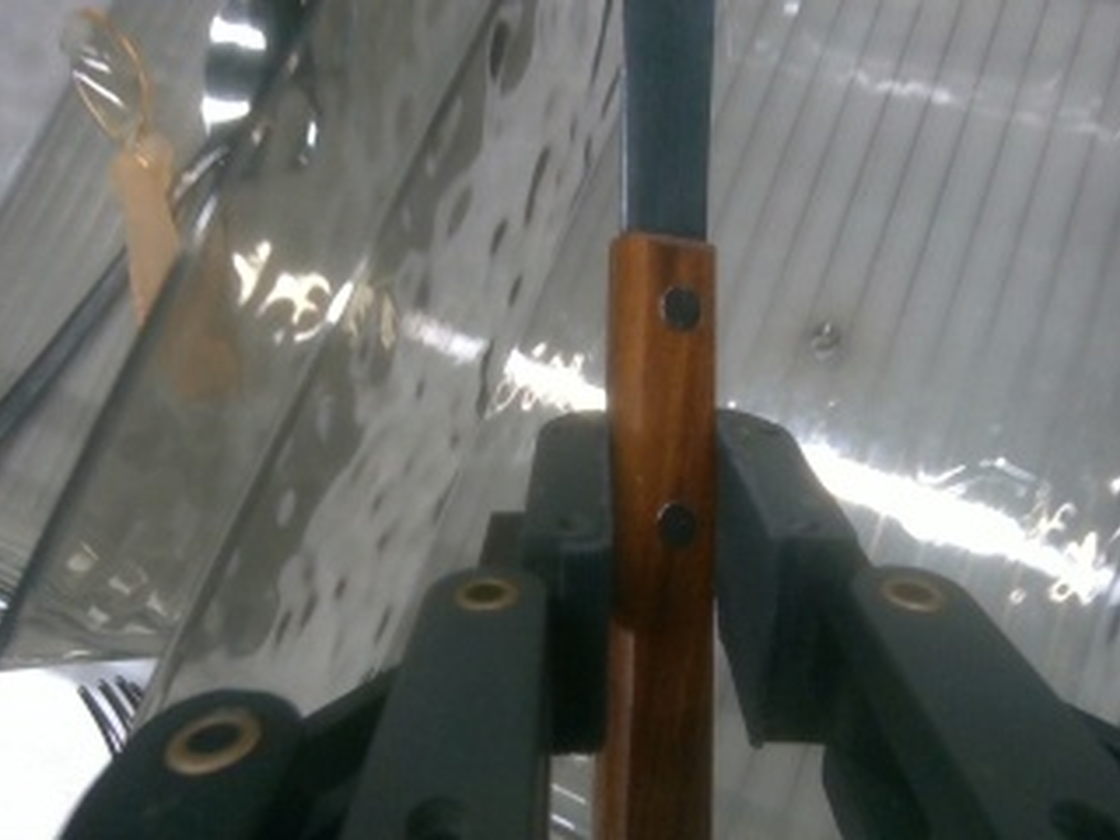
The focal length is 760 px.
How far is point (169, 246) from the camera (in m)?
0.230
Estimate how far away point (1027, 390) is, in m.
0.178
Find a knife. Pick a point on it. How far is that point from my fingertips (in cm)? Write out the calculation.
Where the fingertips would meet: pixel (650, 464), depth: about 11.2 cm
Knife: pixel (659, 421), depth: about 8.0 cm
Ahead = object depth - fingertip depth = 8.0 - 11.2 = -3.2 cm
Right of the fingertips: about -0.2 cm
Down from the fingertips: about -0.6 cm
Total distance = sqrt(ahead^2 + right^2 + down^2) = sqrt((-3.2)^2 + (-0.2)^2 + (-0.6)^2) = 3.3 cm
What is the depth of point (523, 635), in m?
0.061
